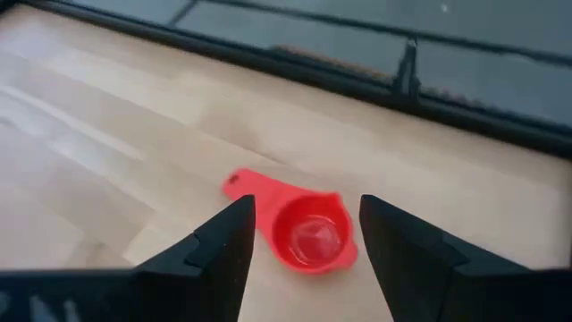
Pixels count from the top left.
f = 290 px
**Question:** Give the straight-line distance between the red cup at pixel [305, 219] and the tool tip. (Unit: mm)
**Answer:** 135

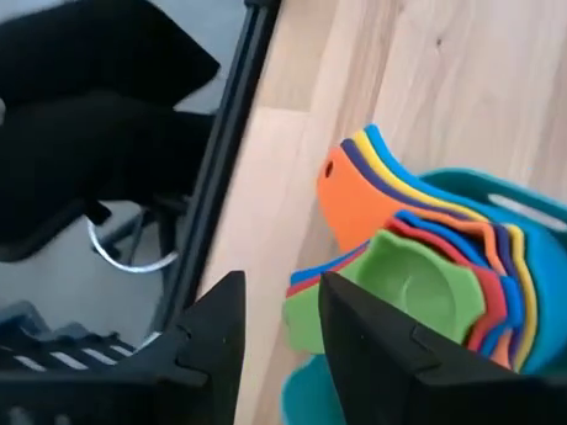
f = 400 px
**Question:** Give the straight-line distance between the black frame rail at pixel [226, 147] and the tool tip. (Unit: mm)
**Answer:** 231

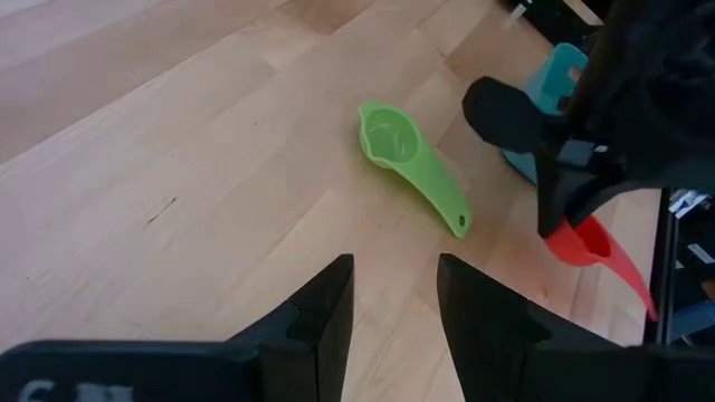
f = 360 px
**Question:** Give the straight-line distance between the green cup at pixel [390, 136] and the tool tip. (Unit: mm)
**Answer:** 210

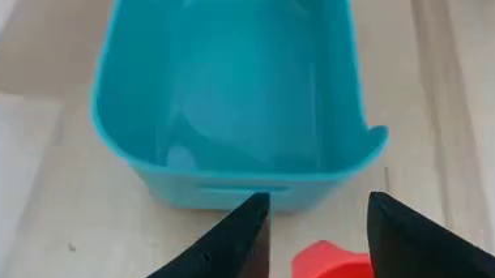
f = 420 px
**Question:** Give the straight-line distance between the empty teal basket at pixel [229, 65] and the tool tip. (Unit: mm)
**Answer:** 144

